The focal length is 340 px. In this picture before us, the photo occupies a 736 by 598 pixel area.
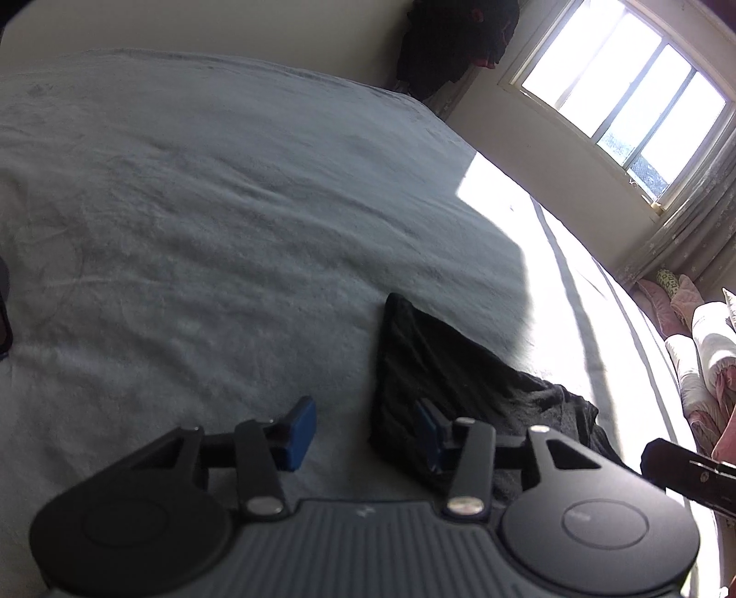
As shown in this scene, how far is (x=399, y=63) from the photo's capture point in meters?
1.607

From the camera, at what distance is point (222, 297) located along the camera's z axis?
0.582 ft

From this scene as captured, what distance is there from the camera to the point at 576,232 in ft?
6.413

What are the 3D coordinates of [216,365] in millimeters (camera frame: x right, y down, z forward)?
(-70, 19, 150)

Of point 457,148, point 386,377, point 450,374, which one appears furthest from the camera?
point 457,148

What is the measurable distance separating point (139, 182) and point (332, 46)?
1.716 metres

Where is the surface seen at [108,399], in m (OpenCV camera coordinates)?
(-0.107, 0.031, 0.112)

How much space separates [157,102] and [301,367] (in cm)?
37.8

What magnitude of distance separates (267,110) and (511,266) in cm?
41.7

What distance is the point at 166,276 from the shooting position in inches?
6.53

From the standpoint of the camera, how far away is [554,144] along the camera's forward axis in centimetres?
180.5

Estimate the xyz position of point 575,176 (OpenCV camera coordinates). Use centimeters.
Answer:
(139.5, -97.8, 181.8)

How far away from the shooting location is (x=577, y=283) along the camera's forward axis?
0.646 m

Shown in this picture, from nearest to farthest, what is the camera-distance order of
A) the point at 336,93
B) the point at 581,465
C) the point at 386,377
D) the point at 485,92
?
the point at 581,465
the point at 386,377
the point at 336,93
the point at 485,92

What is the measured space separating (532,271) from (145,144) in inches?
21.30

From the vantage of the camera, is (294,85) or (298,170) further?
(294,85)

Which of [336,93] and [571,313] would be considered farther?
[336,93]

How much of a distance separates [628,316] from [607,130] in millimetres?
1781

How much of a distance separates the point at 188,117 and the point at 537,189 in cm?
227.1

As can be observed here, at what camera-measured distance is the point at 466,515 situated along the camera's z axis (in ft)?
0.191

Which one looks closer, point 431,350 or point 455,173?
point 431,350

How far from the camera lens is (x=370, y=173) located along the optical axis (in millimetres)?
412

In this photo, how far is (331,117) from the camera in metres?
0.525
